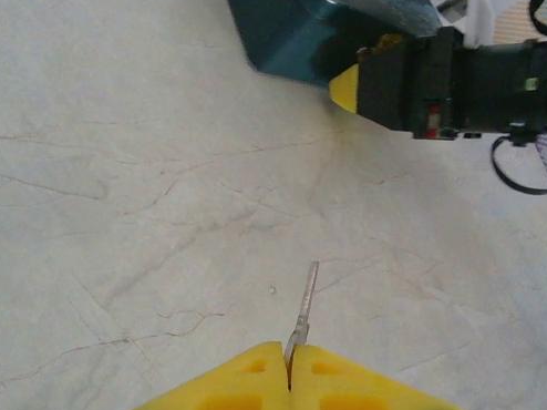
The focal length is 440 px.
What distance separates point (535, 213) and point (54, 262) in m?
0.575

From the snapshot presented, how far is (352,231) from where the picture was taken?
31.6 centimetres

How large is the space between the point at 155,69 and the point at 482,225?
0.360m

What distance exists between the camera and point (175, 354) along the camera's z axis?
0.665ft

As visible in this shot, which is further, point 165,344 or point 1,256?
point 165,344

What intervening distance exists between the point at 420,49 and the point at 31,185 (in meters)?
0.240

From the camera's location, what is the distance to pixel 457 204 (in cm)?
43.2

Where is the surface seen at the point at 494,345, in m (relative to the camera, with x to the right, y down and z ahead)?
(0.195, 0.123, 0.374)

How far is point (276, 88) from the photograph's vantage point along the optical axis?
0.325 metres

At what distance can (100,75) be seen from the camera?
23.6 centimetres

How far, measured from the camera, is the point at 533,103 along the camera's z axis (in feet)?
0.809

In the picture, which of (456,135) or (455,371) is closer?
(456,135)

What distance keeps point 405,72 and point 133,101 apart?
0.174 metres

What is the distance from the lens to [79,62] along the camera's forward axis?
0.231 m

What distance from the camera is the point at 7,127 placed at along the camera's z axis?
196mm

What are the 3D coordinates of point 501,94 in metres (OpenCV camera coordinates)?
(0.137, -0.066, 0.255)

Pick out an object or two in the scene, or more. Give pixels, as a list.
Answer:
- key (302, 309)

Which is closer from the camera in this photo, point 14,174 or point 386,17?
point 14,174
